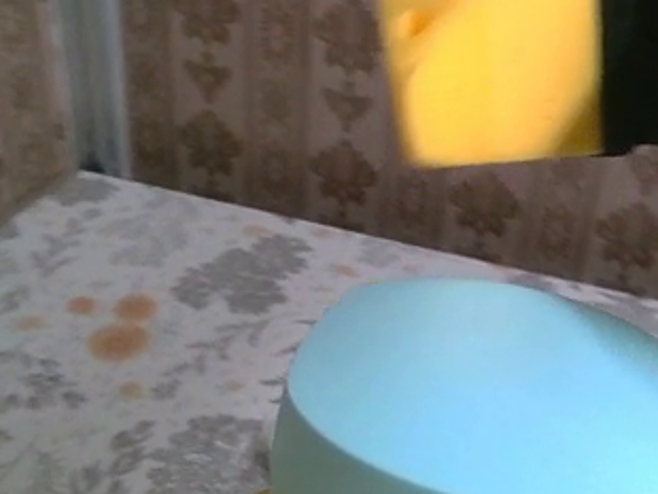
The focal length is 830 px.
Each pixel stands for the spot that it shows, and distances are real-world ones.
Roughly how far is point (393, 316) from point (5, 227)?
0.71 metres

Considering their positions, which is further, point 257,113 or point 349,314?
point 257,113

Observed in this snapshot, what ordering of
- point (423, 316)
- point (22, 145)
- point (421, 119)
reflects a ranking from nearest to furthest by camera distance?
point (423, 316), point (421, 119), point (22, 145)

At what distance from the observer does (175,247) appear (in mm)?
725

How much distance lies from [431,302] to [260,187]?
77.8 cm

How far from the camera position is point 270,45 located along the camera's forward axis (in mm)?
772

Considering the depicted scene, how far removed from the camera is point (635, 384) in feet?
0.24

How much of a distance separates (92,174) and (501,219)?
0.39 m

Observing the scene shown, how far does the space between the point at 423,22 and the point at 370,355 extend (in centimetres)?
6.5

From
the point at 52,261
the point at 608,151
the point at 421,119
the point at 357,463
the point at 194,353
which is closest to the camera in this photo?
the point at 357,463

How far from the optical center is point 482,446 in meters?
0.06

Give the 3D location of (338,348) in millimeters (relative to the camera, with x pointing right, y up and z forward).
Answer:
(1, -9, 76)

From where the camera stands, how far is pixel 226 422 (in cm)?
55.0

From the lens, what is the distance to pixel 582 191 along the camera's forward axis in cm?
72.2

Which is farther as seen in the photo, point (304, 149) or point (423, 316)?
point (304, 149)

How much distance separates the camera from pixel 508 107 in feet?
0.43

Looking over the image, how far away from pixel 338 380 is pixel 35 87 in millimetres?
794

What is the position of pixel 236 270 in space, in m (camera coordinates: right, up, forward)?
(-0.073, -0.019, 0.699)

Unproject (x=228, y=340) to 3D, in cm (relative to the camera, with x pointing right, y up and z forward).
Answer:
(-7.1, -6.8, 62.3)

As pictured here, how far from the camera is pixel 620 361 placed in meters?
0.08

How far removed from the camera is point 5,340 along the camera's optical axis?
0.62m

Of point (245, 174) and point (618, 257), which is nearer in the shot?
point (618, 257)

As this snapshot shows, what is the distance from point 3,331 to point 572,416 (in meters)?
0.61
